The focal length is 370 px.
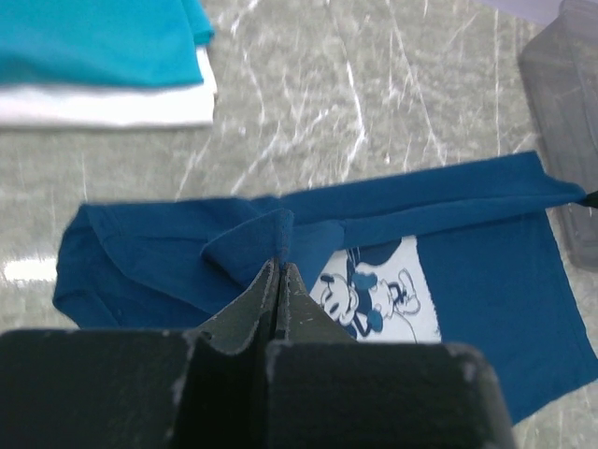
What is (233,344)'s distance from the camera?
7.0 cm

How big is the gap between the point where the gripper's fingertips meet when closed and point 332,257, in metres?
0.23

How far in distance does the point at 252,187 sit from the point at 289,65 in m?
0.15

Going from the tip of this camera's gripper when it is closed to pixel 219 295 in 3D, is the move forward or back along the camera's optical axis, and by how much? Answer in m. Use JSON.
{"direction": "forward", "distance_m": 0.155}

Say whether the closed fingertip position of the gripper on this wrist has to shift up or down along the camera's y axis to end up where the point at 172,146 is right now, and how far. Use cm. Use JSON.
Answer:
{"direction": "up", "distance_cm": 9.1}

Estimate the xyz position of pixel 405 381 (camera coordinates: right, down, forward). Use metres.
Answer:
(0.009, 0.013, 0.031)

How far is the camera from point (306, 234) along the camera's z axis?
0.36 meters

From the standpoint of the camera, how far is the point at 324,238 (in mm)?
357

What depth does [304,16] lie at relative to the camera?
1.405 ft

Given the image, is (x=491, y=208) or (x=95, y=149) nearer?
(x=95, y=149)

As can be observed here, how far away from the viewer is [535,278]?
503 mm

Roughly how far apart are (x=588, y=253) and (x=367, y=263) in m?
0.42

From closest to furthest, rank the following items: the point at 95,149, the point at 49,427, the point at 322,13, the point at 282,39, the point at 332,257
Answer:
the point at 49,427
the point at 95,149
the point at 332,257
the point at 282,39
the point at 322,13

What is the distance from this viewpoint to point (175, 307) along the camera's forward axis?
0.30m

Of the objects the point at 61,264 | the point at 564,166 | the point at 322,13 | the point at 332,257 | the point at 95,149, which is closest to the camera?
the point at 61,264

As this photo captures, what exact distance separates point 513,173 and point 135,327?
52.7cm

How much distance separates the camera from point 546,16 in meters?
0.64

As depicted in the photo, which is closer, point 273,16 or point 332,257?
point 332,257

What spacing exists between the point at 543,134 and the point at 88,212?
2.119 feet

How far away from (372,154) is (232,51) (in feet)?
0.62

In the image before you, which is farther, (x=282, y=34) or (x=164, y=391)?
(x=282, y=34)

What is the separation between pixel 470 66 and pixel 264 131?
1.194 feet

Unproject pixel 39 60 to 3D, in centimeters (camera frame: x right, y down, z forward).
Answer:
(-18.2, -11.7, 25.5)

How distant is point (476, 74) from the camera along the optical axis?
0.54 m

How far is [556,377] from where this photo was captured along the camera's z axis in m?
0.48

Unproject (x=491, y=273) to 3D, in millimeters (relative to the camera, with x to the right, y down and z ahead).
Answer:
(249, 60, 468)

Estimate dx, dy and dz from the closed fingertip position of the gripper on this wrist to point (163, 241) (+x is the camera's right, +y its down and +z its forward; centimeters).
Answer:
(-10.7, -0.5, 15.5)
